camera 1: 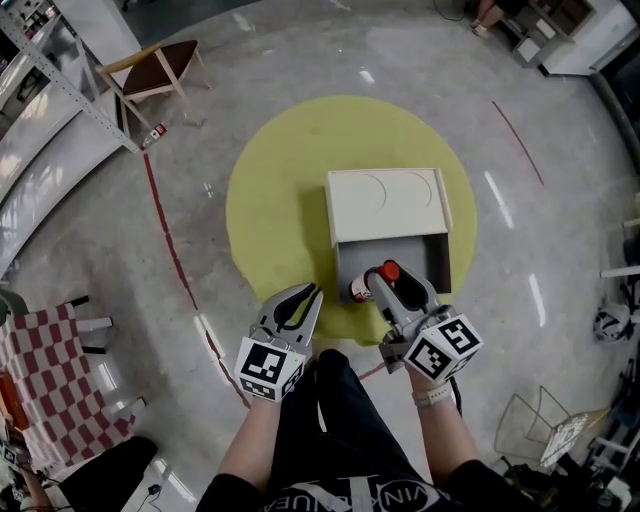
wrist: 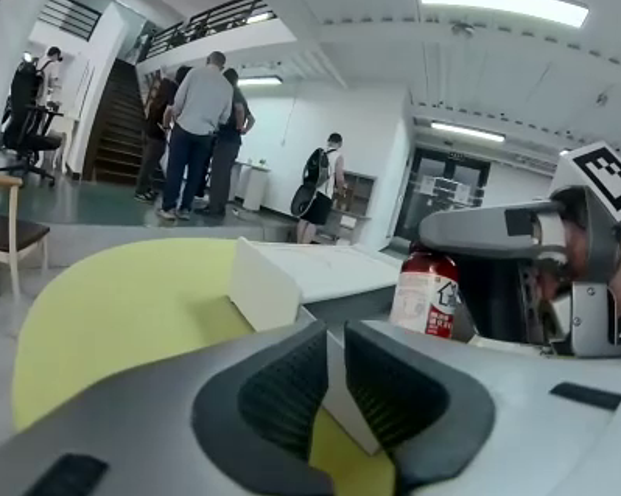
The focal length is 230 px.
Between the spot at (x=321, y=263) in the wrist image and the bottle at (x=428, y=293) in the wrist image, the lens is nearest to the bottle at (x=428, y=293) in the wrist image.
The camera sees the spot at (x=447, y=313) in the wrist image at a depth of 0.14 m.
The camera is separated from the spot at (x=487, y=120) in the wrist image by 2.92 m.
